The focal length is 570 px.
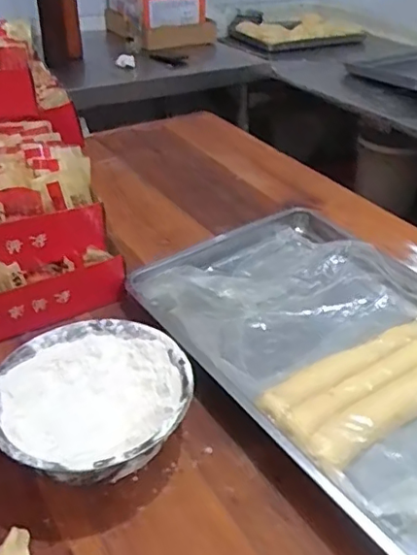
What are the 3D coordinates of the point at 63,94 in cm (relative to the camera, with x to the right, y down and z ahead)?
(-28.1, -35.6, 109.6)

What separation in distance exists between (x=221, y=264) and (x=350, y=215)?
375mm

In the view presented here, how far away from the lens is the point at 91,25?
7.287 ft

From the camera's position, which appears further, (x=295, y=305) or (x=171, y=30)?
(x=171, y=30)

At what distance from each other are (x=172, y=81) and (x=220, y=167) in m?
0.814

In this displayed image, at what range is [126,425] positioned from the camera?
0.669 meters

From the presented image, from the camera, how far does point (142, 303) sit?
913mm

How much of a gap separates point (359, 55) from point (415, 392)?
200.7 centimetres

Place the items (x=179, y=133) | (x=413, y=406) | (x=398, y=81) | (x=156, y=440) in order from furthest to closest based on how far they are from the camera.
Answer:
1. (x=398, y=81)
2. (x=179, y=133)
3. (x=413, y=406)
4. (x=156, y=440)

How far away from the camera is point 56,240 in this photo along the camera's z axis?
0.853m

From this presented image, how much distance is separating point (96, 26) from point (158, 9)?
1.946 feet

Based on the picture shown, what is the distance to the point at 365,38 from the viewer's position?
2337mm

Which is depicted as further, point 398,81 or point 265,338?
point 398,81

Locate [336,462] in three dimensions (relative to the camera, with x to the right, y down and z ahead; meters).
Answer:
(0.144, 0.206, 0.641)

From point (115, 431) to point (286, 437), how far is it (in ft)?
0.639

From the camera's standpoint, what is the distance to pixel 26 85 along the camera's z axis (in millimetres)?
1007

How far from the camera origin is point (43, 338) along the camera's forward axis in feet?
2.436

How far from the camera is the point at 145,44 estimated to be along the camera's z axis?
197.1 cm

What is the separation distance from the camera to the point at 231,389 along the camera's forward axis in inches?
27.72

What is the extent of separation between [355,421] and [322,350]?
0.563 feet

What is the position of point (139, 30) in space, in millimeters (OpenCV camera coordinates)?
(-241, -860, 1935)

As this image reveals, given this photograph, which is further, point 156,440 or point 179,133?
point 179,133

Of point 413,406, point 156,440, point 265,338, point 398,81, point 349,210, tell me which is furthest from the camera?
point 398,81
